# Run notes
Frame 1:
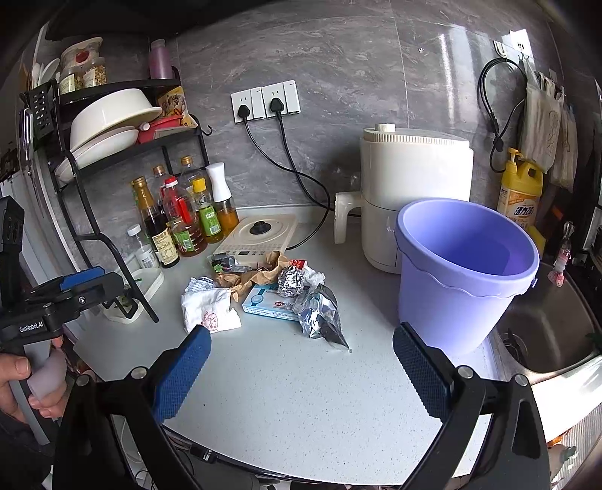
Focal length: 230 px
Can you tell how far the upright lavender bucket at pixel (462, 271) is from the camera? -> About 166 mm.
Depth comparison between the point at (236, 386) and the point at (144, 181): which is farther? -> The point at (144, 181).
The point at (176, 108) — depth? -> About 485 mm.
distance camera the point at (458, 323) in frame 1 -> About 205 mm.
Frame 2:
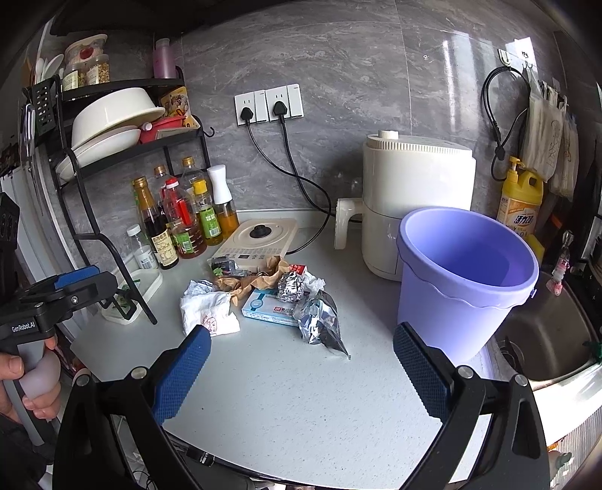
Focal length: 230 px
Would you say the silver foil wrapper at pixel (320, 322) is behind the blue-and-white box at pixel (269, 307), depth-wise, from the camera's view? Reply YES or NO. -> NO.
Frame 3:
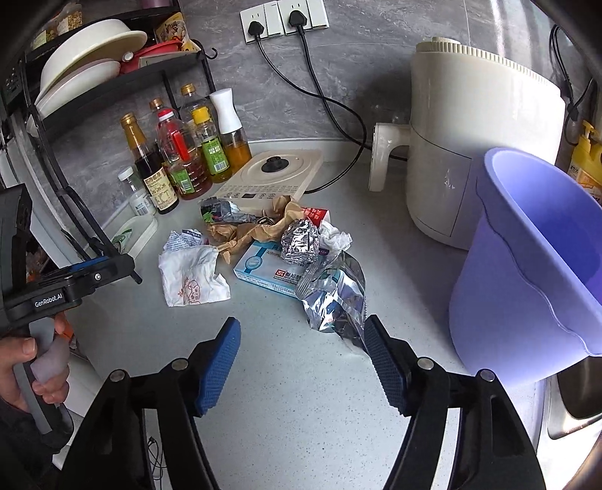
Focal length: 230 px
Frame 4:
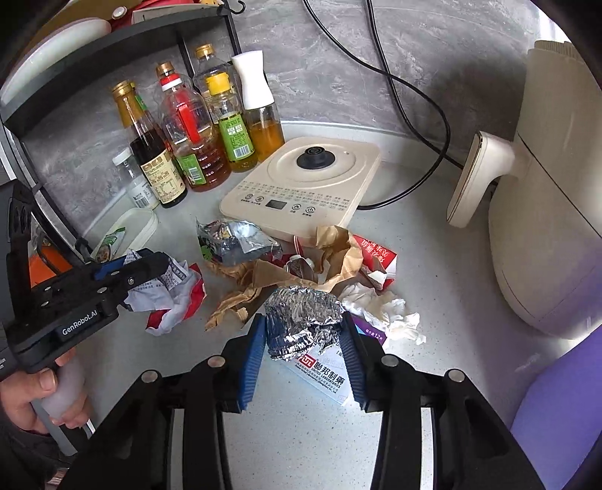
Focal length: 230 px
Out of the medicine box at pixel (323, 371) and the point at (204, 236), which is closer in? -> The medicine box at pixel (323, 371).
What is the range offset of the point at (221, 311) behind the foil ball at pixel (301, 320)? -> About 74 mm.
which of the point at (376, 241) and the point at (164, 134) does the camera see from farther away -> The point at (164, 134).
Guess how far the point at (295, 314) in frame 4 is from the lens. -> About 120 mm.
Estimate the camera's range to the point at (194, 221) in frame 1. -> About 561 mm.
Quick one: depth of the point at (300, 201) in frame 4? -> About 265 mm.
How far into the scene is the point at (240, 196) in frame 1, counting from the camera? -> About 660 mm.
